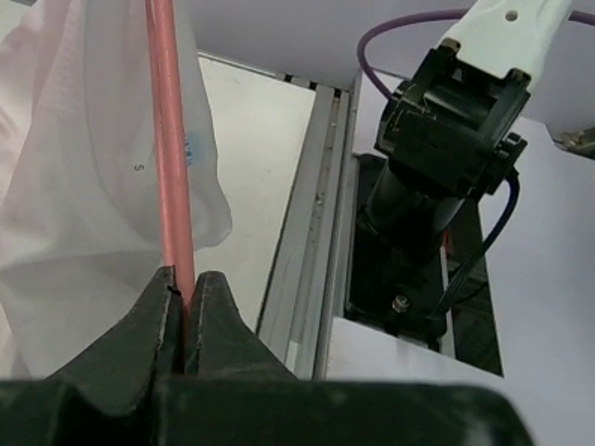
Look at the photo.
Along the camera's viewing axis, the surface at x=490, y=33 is 37.9 cm out.
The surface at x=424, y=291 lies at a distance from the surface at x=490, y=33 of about 17.8 cm.
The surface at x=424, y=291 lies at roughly 43.9 cm from the camera.
